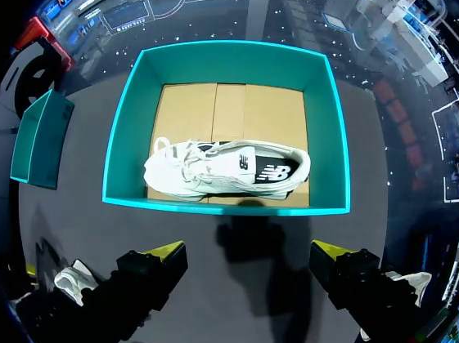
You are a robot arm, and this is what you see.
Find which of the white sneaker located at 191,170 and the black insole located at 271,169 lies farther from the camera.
the black insole
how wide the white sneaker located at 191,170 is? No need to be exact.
75 millimetres
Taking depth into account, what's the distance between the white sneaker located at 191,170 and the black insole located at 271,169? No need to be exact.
138 millimetres
